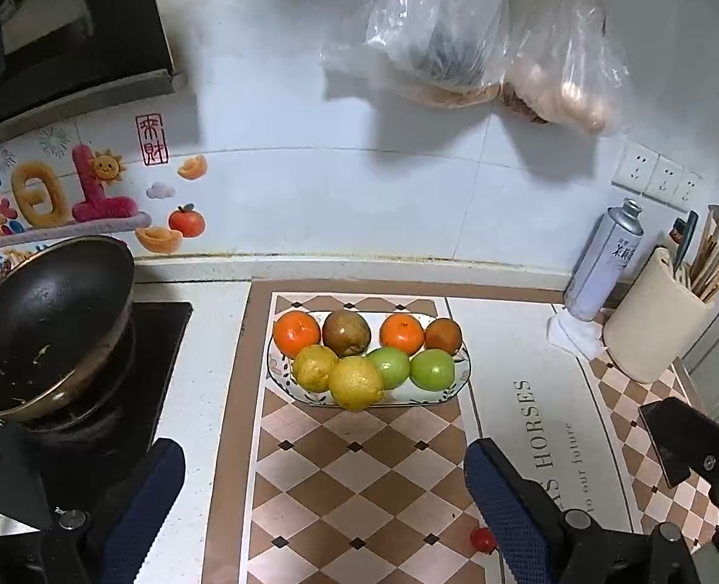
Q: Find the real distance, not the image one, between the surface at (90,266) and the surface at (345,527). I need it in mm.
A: 499 mm.
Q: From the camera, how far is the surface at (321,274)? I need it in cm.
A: 63.0 cm.
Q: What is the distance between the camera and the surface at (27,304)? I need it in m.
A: 0.412 m.
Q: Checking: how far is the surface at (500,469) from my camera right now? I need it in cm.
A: 9.1 cm.
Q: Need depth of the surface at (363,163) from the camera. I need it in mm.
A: 513 mm.
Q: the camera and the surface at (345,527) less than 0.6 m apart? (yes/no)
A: Yes.
